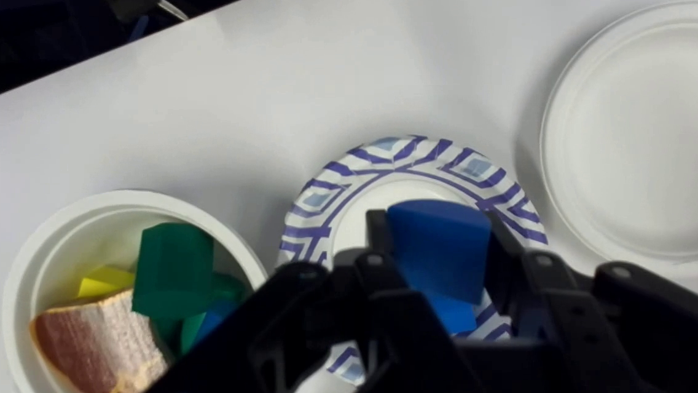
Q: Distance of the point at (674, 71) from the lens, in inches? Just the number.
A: 10.5
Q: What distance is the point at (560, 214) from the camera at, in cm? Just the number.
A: 27.8
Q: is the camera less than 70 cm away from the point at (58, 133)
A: yes
